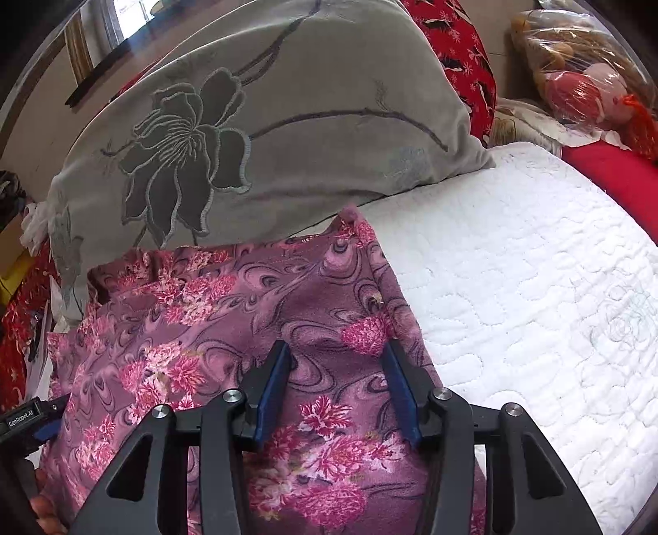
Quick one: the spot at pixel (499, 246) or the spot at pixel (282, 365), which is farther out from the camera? the spot at pixel (499, 246)
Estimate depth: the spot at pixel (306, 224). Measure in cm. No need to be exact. 21 cm
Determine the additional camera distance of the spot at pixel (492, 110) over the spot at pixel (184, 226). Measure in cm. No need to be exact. 7 cm
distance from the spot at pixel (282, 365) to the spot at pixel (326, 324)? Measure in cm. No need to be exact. 3 cm
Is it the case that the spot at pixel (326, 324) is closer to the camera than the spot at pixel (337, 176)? yep
